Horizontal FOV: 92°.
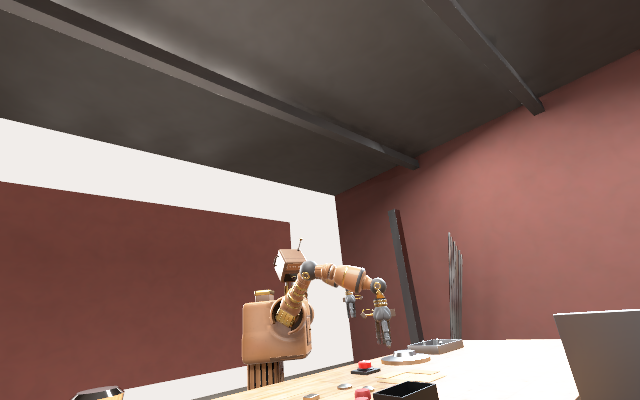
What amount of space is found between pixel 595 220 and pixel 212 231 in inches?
326.30

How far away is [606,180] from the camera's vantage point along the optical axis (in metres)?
4.276

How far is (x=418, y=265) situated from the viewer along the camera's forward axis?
20.376 feet

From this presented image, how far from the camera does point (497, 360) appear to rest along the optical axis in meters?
1.345

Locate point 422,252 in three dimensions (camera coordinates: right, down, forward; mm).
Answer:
(2032, 1041, 6190)

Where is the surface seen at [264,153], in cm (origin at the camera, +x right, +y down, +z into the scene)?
(-105.6, -88.5, 594.5)

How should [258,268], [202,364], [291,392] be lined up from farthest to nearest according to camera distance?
1. [258,268]
2. [202,364]
3. [291,392]

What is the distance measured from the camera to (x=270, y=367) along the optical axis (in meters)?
1.751

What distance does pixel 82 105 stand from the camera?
4.269 meters

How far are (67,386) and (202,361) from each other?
2.606 meters

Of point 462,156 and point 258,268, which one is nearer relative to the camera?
point 462,156

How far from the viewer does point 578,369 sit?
717 millimetres

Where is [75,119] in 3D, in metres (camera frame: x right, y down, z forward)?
(-3.544, -1.167, 4.527)

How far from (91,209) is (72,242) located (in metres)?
0.824

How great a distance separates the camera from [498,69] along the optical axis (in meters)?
3.963

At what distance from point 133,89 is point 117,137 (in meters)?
1.338

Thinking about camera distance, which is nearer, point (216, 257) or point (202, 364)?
point (202, 364)

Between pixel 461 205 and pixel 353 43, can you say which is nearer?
pixel 353 43

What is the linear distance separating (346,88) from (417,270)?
3807 mm

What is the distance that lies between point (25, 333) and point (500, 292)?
8.533 m

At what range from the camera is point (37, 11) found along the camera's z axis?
2.731m

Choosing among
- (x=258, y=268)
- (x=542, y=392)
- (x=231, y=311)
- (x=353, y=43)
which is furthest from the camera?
(x=258, y=268)

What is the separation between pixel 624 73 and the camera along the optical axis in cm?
431.5
